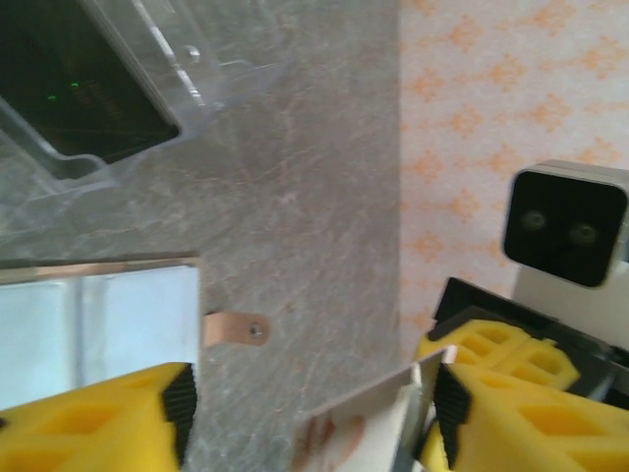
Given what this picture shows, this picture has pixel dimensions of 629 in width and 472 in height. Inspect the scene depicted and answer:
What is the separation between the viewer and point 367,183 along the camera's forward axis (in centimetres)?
51.8

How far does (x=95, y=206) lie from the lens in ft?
0.631

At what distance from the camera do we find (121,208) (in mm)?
205

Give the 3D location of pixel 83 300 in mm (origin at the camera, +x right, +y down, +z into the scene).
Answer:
(-107, 30, 181)

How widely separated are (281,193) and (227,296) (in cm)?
10.6

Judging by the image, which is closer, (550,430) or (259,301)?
(550,430)

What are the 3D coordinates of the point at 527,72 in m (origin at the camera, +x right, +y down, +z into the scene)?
(0.340, -0.257, 0.599)

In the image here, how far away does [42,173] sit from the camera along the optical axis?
0.558ft

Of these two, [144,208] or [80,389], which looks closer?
[80,389]

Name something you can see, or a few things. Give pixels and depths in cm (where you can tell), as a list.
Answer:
- desk (314, 197): 39.2 cm
- card holder (197, 98)

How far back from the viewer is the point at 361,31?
48.7 cm

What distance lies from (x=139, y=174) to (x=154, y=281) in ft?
0.198

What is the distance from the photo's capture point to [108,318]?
0.631ft

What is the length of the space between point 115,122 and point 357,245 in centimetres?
38.6

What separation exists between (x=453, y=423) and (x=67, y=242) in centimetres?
18.0

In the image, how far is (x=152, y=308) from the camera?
21.5 centimetres

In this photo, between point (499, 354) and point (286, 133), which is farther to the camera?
point (286, 133)

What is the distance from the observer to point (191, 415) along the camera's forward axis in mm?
92
